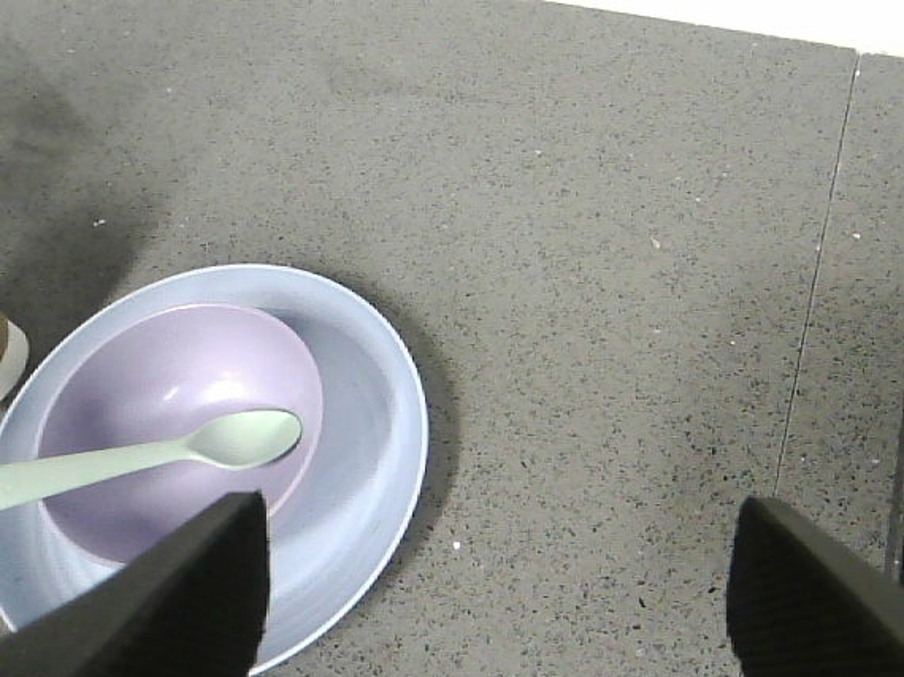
How far in front of the end effector tip, along its axis, is the bowl near (187, 365) in centimetres? Tell me briefly.

Something like 29.7 centimetres.

Would the gripper still be short of the spoon after advancing 11 centimetres in the direction it points? Answer yes or no.

yes

Sideways adjustment for the bowl near (187, 365) in centimetres? Answer in a sentence.

It's 17.1 centimetres to the left.

How much lateral travel brings the tool tip in line with the spoon in centimetres? Tell me briefly.

Maybe 12.7 centimetres to the left.

